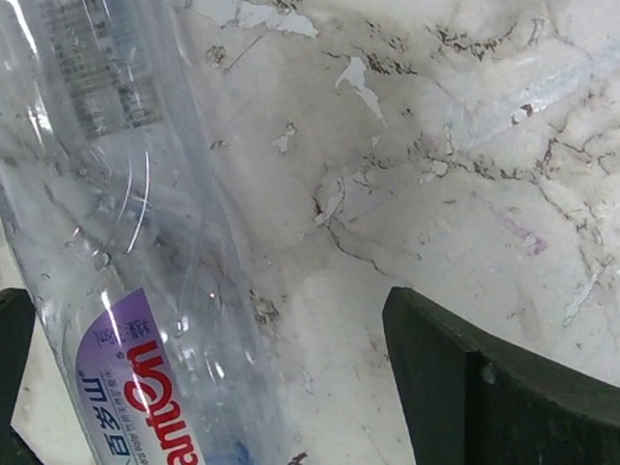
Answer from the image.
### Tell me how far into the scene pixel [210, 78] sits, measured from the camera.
16.9cm

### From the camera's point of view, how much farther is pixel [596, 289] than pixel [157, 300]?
4.4cm

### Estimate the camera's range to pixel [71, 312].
13.6cm

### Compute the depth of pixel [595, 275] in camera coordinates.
18.1cm

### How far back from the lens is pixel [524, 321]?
18.7cm

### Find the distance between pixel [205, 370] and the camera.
14.9cm

